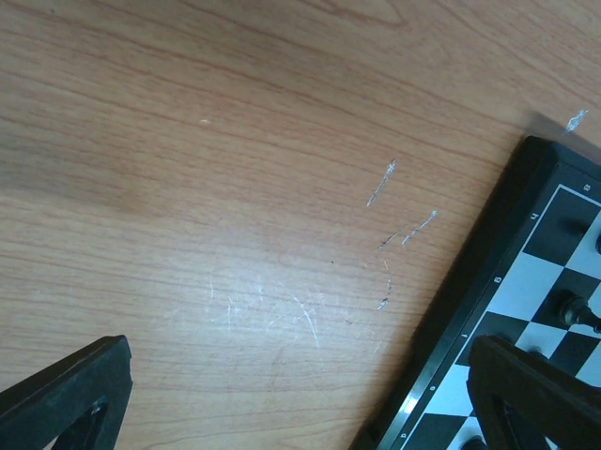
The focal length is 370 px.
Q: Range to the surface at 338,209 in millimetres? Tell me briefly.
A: Roughly 149 millimetres.
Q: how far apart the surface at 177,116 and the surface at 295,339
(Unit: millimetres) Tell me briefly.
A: Roughly 107 millimetres.
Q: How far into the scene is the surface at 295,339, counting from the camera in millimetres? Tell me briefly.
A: I'd say 168 millimetres.
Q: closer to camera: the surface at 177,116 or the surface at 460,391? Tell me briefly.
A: I'd say the surface at 177,116.
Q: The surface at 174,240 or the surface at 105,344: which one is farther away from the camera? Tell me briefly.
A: My answer is the surface at 174,240.
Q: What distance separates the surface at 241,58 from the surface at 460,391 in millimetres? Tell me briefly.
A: Close to 187 millimetres.
